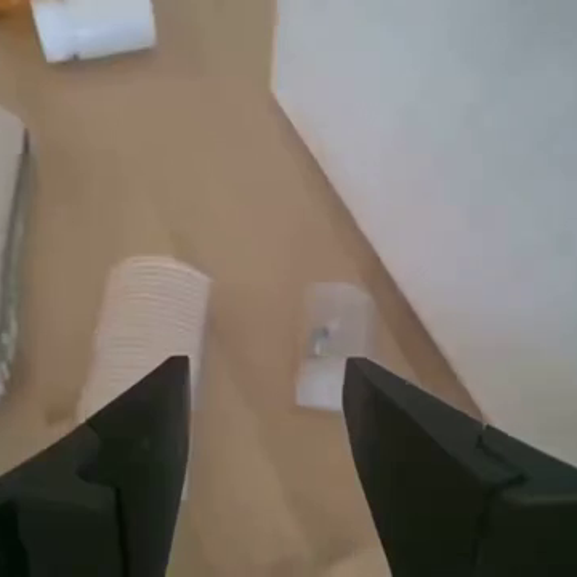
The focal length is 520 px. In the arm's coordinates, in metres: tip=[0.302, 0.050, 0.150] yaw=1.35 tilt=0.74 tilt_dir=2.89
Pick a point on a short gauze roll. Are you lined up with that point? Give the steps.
Short gauze roll: pixel (141, 334)
Going straight down, the gripper lands at: (235, 444)
Error right in the picture ≈ -0.046 m
Error up in the picture ≈ 0.043 m
Picture right, in the arm's axes = (cos(yaw), sin(yaw)) = (cos(1.35), sin(1.35)) = (0.219, 0.976)
Picture up, in the arm's axes = (-sin(yaw), cos(yaw)) = (-0.976, 0.219)
Move = error right × picture right + error up × picture up = -0.046 × (0.219, 0.976) + 0.043 × (-0.976, 0.219) = (-0.052, -0.035) m
New position = tip + move = (0.302, 0.050) + (-0.052, -0.035) = (0.250, 0.015) m
Distance to move = √((-0.052)² + (-0.035)²) = 0.063 m
Lined up (within 0.02 m)? 0.063 ≥ 0.02, so no
